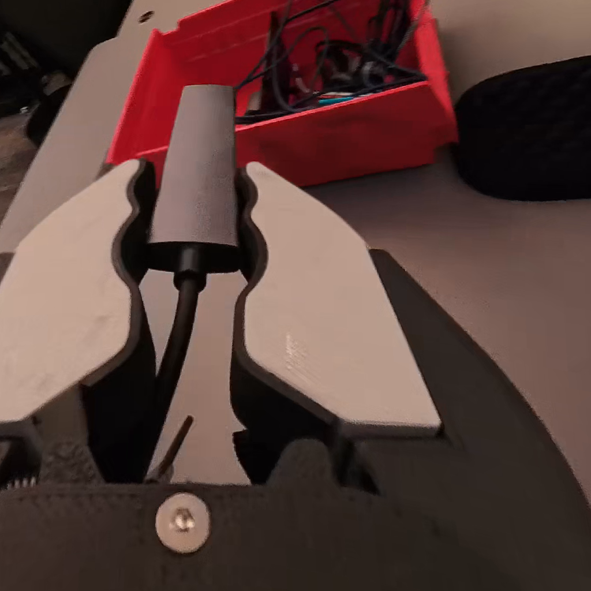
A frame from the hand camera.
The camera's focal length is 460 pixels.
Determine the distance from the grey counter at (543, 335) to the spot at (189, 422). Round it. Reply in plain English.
Straight-line distance, the grey counter at (543, 335) to the spot at (189, 422): 10 in.
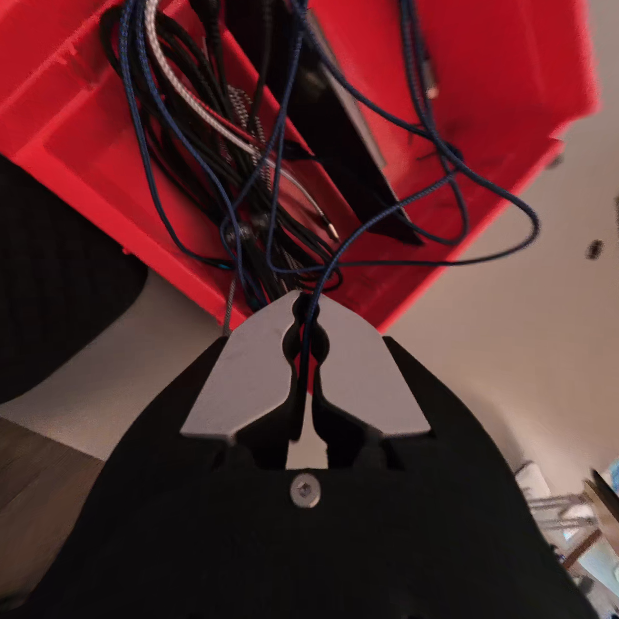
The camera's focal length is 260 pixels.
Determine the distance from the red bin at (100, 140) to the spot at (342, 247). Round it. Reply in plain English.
Straight-line distance, the red bin at (100, 140) to the spot at (342, 247): 7 in.
